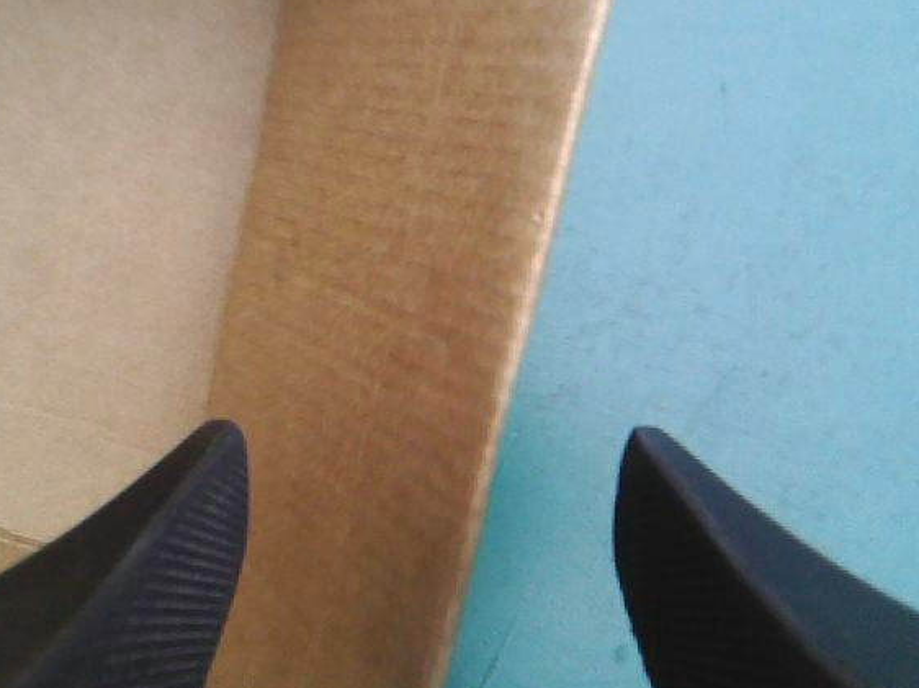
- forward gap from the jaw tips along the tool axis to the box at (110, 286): 12.3 cm
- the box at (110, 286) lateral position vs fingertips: left by 9.6 cm
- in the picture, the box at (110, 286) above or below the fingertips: above
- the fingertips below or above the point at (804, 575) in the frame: above
